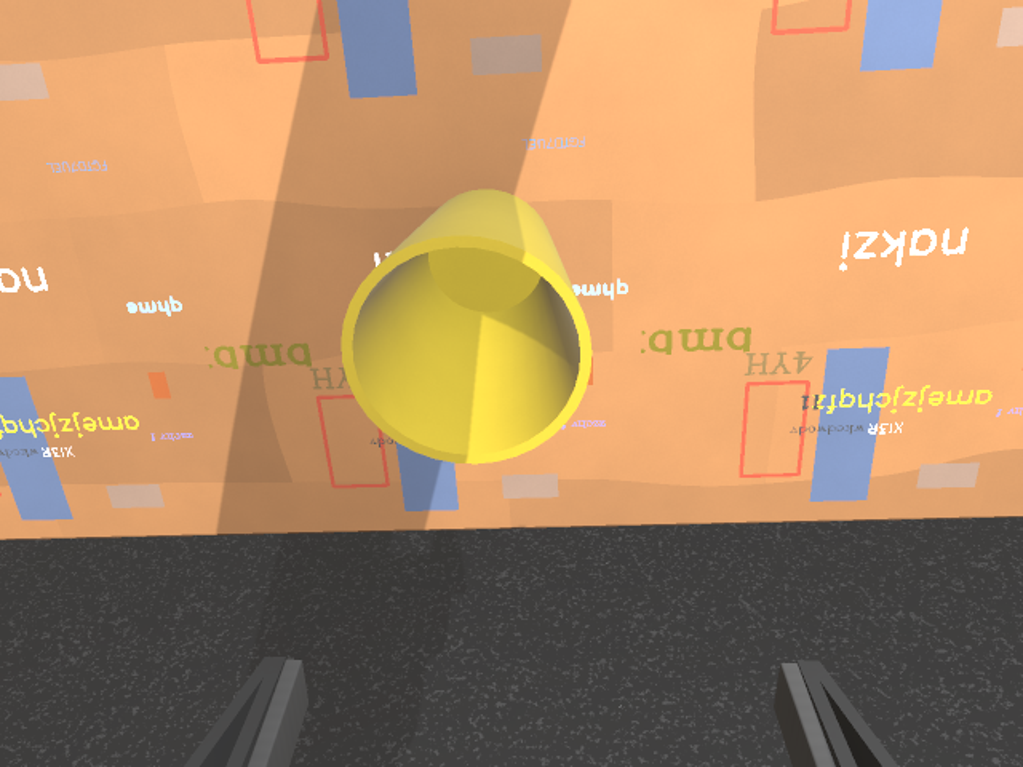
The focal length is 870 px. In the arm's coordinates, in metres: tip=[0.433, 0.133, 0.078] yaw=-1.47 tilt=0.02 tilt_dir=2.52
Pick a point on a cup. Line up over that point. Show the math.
Cup: at (469, 334)
Spot straight below the gripper: (545, 252)
Offset right in the image ≈ -0.025 m
Offset up in the image ≈ -0.033 m
Image right, in the arm's axes = (cos(yaw), sin(yaw)) = (cos(-1.47), sin(-1.47)) = (0.101, -0.995)
Image up, in the arm's axes = (-sin(yaw), cos(yaw)) = (0.995, 0.101)
Move = offset right · image right + offset up · image up = -0.025 · (0.101, -0.995) + (-0.033) · (0.995, 0.101) = (-0.035, 0.022) m
New position = tip + move = (0.433, 0.133) + (-0.035, 0.022) = (0.398, 0.155) m
Distance to move = √((-0.035)² + 0.022²) = 0.041 m
Lined up before the move (within 0.02 m)? 0.041 ≥ 0.02, so no
